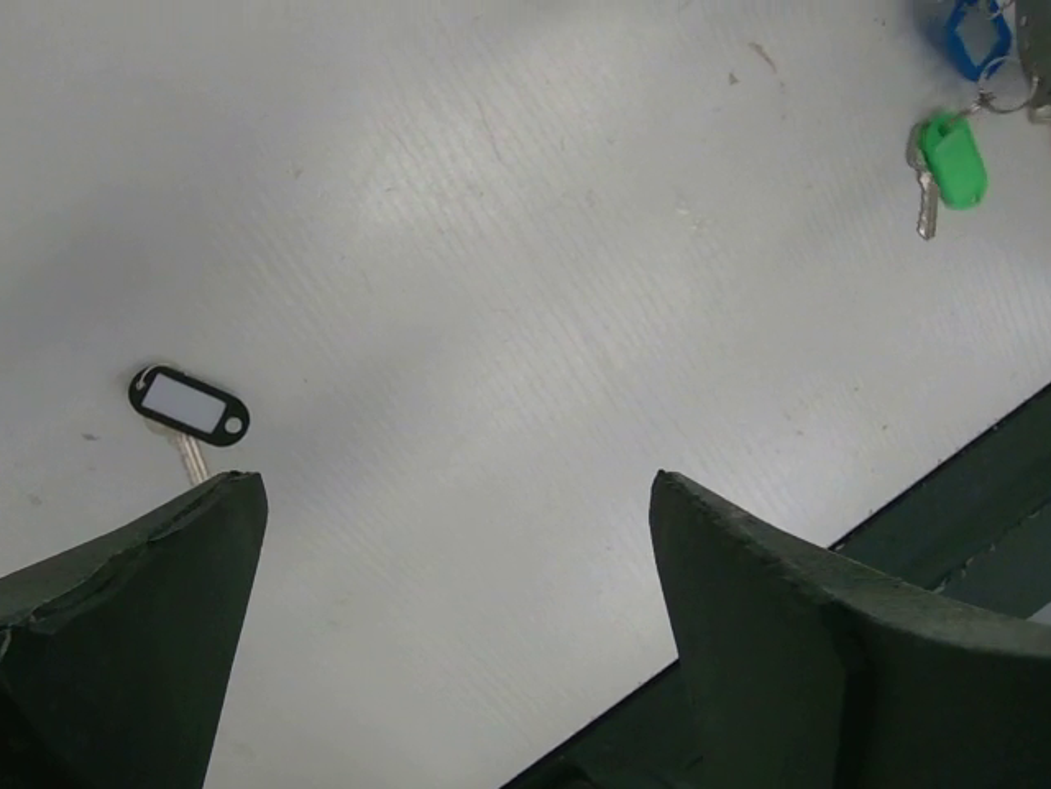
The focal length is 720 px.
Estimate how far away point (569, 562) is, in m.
0.348
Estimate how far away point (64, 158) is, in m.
0.261
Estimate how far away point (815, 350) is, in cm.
33.8
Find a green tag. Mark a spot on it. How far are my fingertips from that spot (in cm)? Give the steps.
Where the fingertips would meet: at (453, 489), depth ~ 14.9 cm
Green tag: at (946, 135), depth ~ 31.5 cm
Forward = object depth - fingertip depth = 31.5 - 14.9 = 16.6 cm
Right of the fingertips ~ 21.9 cm
Down from the fingertips ~ -13.7 cm
Distance = sqrt(forward**2 + right**2 + down**2) = sqrt(16.6**2 + 21.9**2 + (-13.7)**2) = 30.7 cm
